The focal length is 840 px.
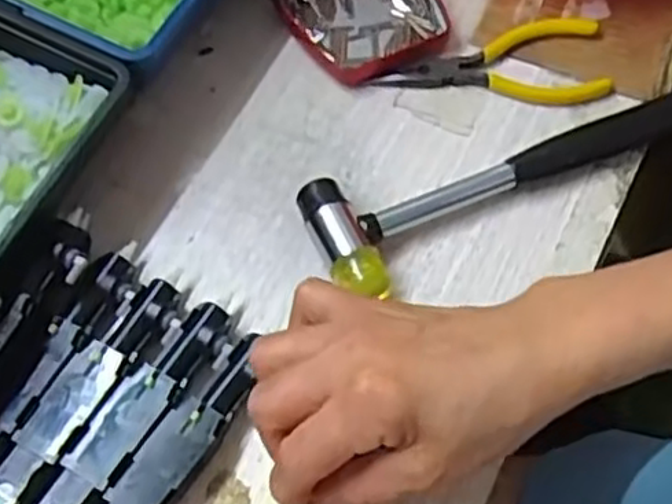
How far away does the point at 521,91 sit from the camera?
451 millimetres

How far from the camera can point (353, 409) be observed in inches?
10.89

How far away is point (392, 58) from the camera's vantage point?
1.483 feet

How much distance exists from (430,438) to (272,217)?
17.5cm

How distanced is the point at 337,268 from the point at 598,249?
0.128 meters

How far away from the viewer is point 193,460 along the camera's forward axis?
0.339 meters

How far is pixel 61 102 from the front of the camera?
1.311ft

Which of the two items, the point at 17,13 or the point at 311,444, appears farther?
the point at 17,13

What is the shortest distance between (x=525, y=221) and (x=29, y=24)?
0.838 ft

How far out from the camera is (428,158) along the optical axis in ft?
1.432

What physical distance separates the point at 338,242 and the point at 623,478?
218 mm

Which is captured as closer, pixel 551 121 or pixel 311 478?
pixel 311 478

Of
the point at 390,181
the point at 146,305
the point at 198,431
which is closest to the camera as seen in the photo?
the point at 198,431

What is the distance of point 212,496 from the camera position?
1.146 feet

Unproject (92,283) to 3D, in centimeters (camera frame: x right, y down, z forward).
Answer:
(-11.1, 1.5, 38.6)

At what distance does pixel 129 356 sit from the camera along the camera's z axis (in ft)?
1.208

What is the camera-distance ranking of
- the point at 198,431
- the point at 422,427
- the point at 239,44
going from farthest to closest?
the point at 239,44, the point at 198,431, the point at 422,427

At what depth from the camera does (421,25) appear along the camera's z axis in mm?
477

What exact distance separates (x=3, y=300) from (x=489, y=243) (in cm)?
22.3

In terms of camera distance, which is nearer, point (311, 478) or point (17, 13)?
point (311, 478)

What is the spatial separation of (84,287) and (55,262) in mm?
18

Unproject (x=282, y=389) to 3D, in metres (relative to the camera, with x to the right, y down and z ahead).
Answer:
(-0.019, 0.049, 0.302)

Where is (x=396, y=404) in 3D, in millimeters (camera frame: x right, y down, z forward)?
(20, 50, 273)
